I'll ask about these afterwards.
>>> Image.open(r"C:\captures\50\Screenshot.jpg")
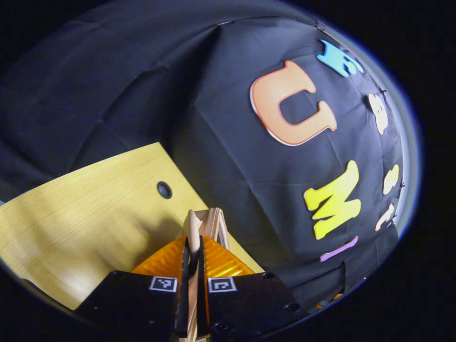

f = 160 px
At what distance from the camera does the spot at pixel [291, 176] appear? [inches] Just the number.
19.1
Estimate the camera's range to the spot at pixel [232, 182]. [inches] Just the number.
19.6
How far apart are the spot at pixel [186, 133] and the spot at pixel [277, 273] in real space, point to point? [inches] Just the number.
39.2
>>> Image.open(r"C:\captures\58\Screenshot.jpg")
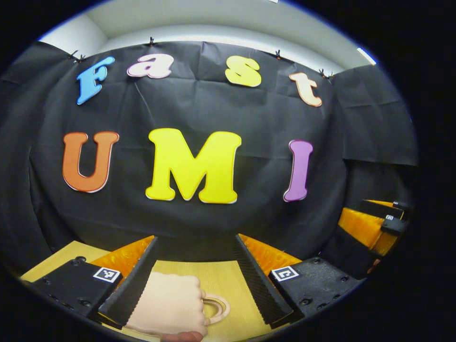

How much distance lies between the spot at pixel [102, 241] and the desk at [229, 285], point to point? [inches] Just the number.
22.7
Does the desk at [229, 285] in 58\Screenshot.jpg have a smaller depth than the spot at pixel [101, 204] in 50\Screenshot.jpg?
No.
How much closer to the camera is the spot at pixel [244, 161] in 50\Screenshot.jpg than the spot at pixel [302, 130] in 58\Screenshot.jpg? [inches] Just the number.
7.7
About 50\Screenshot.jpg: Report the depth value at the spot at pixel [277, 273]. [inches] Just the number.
27.8
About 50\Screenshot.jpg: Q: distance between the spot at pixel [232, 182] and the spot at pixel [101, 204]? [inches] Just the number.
15.2
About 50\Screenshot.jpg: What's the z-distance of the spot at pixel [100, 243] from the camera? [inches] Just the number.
5.6
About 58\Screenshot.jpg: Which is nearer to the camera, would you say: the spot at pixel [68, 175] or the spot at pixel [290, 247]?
spot at pixel [68, 175]
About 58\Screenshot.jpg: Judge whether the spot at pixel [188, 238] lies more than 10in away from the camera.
Yes.
